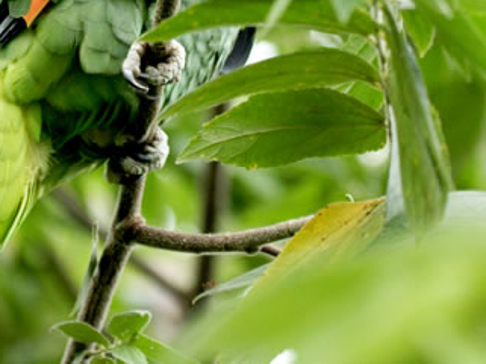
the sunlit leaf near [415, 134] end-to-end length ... 91 mm
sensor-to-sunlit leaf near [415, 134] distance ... 633 mm
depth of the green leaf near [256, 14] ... 661 mm
